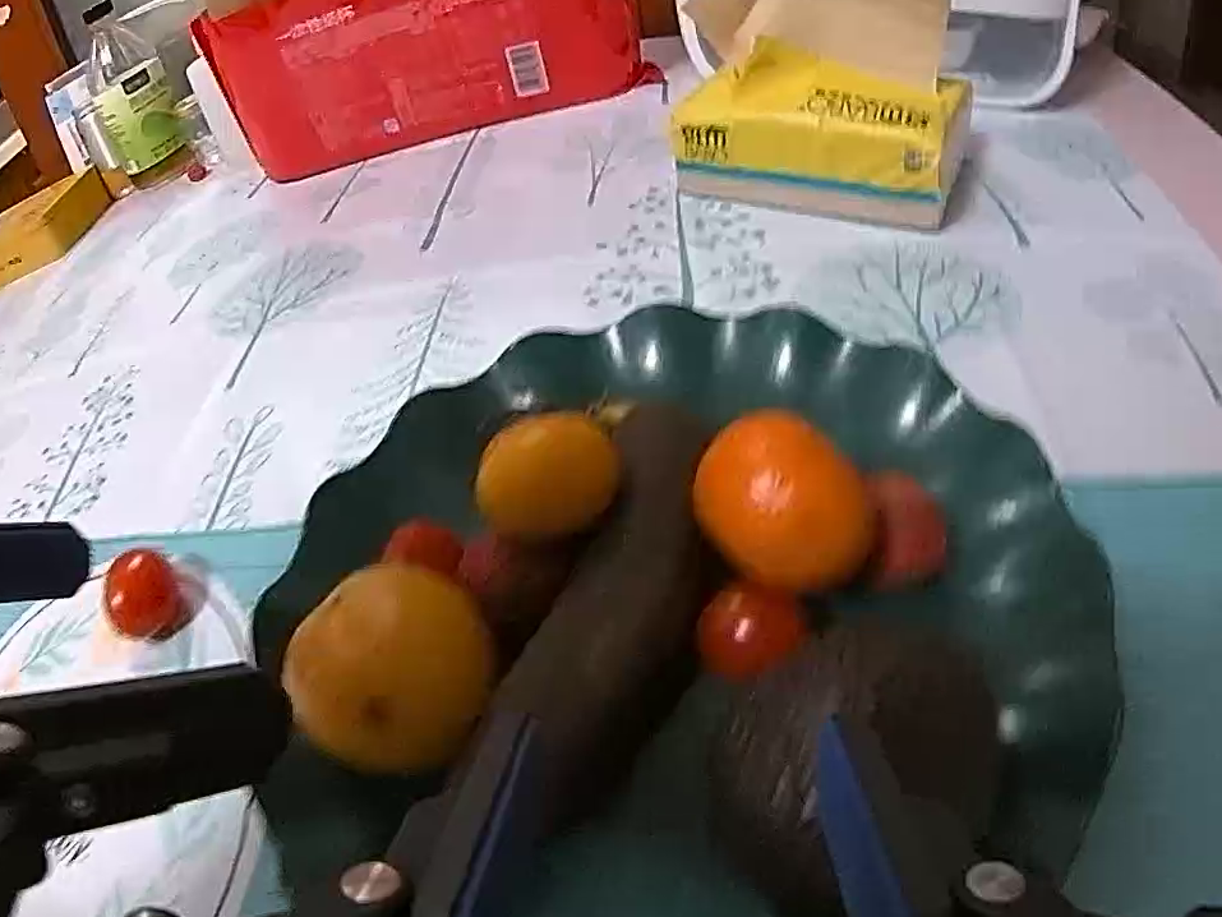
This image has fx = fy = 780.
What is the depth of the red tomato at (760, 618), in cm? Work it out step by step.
Actual span: about 2.6 cm
Edges: (701, 656), (793, 598)
Span in the image = sqrt((793 - 701)^2 + (656 - 598)^2) = 109 px
Distance from the camera = focal length * actual span / span in the image = 780 * 2.6 / 109 = 18.6 cm
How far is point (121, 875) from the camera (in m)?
0.186
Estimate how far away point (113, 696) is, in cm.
7.9
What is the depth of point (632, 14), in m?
0.441
